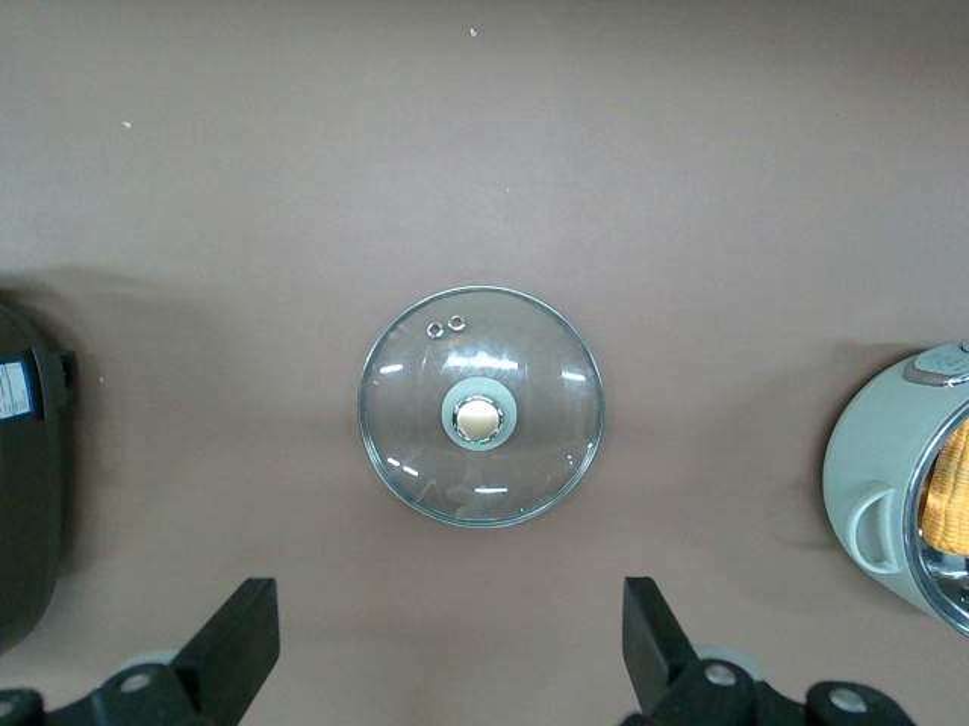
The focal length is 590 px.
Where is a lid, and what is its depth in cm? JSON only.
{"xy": [482, 384], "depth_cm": 54.7}
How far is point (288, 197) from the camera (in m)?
0.549
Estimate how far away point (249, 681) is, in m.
0.132
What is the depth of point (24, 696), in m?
0.099
